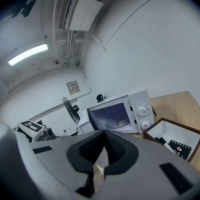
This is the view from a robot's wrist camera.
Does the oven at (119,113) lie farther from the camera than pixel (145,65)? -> No
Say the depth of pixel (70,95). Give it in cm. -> 265.7
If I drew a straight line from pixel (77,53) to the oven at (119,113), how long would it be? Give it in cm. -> 304.3
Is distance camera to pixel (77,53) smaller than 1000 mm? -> No
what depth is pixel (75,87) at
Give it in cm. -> 278.5
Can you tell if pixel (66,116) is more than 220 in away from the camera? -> No
